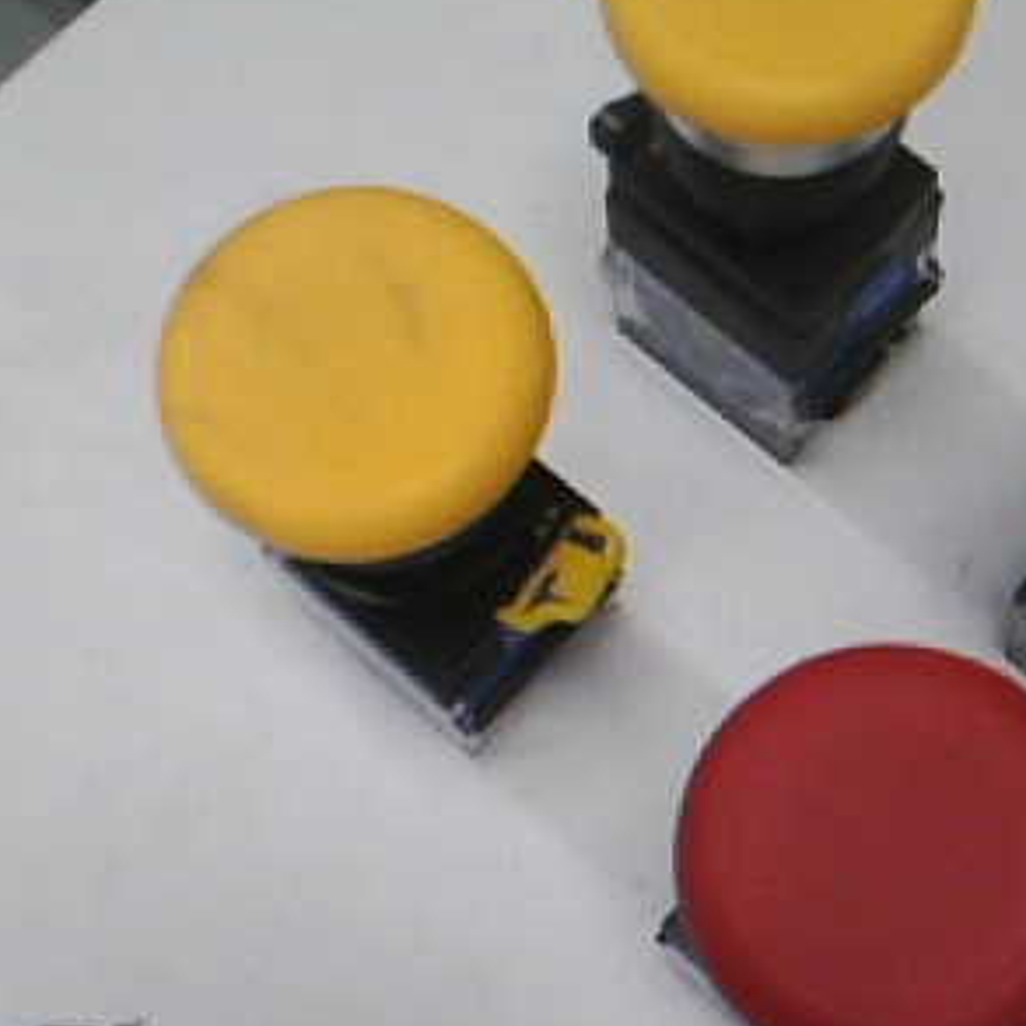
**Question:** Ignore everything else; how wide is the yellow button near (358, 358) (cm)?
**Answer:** I'd put it at 3.8 cm.

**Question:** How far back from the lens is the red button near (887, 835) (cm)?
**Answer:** I'd say 14.9 cm.

